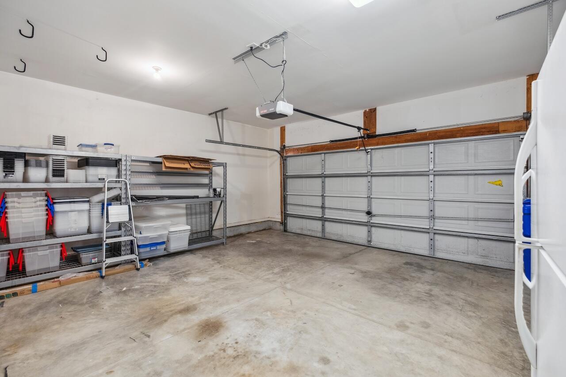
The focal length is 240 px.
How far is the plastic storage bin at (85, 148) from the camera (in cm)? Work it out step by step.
Edge pixels: (77, 147), (96, 148)
Actual size: about 31.0 cm
Size in pixels = sqrt((96 - 77)^2 + (148 - 147)^2) = 19 px
Distance = focal length * actual size / size in pixels = 240 * 31.0 / 19 = 391.6 cm
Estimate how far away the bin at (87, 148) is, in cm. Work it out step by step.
Edge pixels: (76, 146), (97, 147)
Actual size: about 31.7 cm
Size in pixels = sqrt((97 - 76)^2 + (147 - 146)^2) = 21 px
Distance = focal length * actual size / size in pixels = 240 * 31.7 / 21 = 362.3 cm
